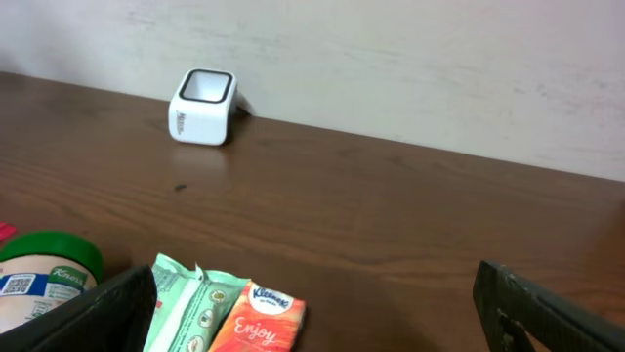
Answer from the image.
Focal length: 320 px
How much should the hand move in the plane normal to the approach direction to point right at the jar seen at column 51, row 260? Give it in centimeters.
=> Aligning the claw with the jar seen at column 51, row 260 in the gripper frame takes 17.2 centimeters left and 6.7 centimeters down.
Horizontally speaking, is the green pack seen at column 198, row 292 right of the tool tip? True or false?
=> False.
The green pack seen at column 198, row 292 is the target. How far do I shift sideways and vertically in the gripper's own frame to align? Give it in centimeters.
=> It's 8.5 centimeters left and 11.0 centimeters down in the gripper's frame.
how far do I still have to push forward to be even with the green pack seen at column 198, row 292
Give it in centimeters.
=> About 10.8 centimeters, forward only.
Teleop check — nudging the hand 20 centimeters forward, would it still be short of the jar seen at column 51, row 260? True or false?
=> False.
